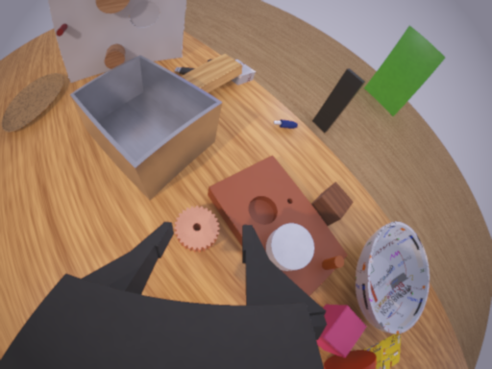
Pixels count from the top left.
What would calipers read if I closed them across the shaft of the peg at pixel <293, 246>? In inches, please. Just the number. 1.6
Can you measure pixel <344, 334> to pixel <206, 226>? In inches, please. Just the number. 6.5
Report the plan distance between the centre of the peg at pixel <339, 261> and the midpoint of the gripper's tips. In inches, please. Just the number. 4.8
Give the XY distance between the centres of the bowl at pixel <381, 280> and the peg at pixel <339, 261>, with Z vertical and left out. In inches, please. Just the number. 3.8
